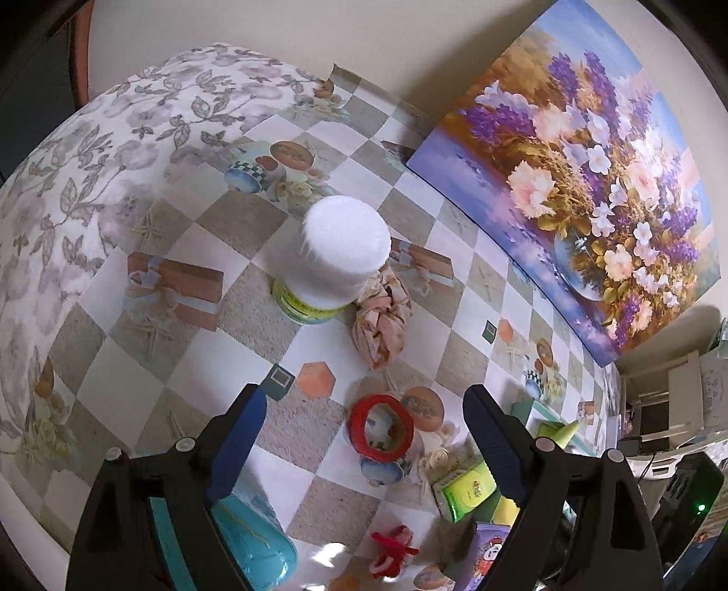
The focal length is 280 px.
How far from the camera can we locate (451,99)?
0.313 m

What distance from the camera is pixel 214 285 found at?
198 millimetres

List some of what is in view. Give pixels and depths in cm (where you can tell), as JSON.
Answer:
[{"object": "teal cloth", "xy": [255, 546]}, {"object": "pink floral cloth scrunchie", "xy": [382, 316], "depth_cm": 22.5}, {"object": "white-capped bottle", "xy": [335, 262], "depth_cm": 13.2}, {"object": "green tissue pack", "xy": [464, 489], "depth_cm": 20.7}, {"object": "red ring", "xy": [381, 430]}]

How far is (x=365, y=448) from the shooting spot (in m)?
0.194

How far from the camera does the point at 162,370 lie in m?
0.163

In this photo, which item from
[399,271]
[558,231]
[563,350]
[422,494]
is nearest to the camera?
[422,494]

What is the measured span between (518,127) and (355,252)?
29.7 centimetres

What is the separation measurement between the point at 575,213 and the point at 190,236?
45.7cm

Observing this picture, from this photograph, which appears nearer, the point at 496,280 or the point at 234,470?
the point at 234,470

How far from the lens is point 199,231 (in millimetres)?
203

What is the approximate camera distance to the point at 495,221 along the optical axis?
34.4 cm

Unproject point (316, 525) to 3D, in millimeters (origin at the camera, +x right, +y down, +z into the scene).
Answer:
(-37, 170, 172)

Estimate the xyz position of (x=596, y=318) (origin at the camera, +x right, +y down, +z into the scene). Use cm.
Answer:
(42.4, 1.1, 37.5)

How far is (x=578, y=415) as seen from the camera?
1.167ft

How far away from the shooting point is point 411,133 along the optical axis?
1.108 ft

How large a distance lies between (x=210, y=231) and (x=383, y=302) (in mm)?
161

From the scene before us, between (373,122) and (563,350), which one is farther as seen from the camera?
(563,350)

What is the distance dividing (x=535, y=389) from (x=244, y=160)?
451mm
